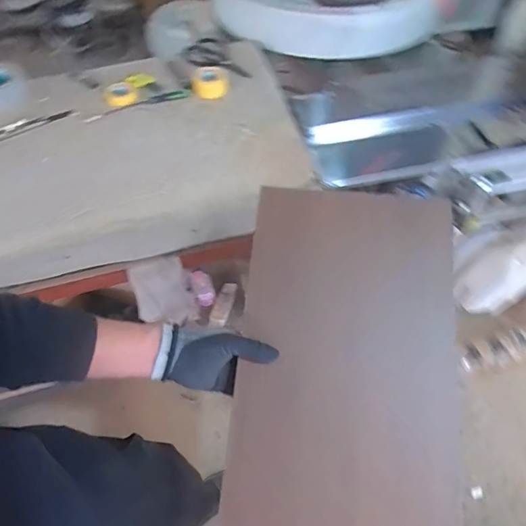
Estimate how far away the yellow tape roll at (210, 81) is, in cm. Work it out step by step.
Edge pixels: (191, 83), (228, 83)
Physical span ≈ 8.3 cm
Apparent span = 228 - 191 = 37 px
Focal length ≈ 400 px
Distance from the camera = focal length × physical span / apparent span = 400 × 8.3 / 37 = 89.7 cm
